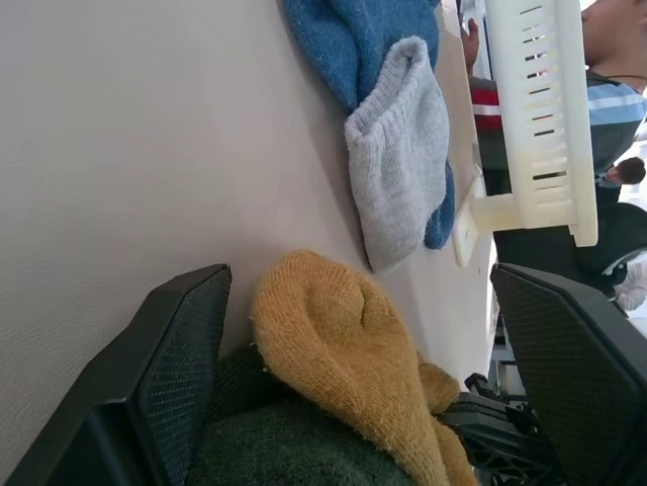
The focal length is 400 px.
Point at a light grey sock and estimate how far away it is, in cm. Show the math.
Position in the image: (398, 131)
Edge pixels: (389, 51), (409, 254)
Apparent span = √((409 - 389)² + (254 - 51)²) = 204 px
Actual span ≈ 9.3 cm
Depth = focal length · actual span / apparent span = 400 · 9.3 / 204 = 18.2 cm
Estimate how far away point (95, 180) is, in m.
0.082
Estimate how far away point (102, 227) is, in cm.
8.2
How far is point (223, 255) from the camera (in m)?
0.109
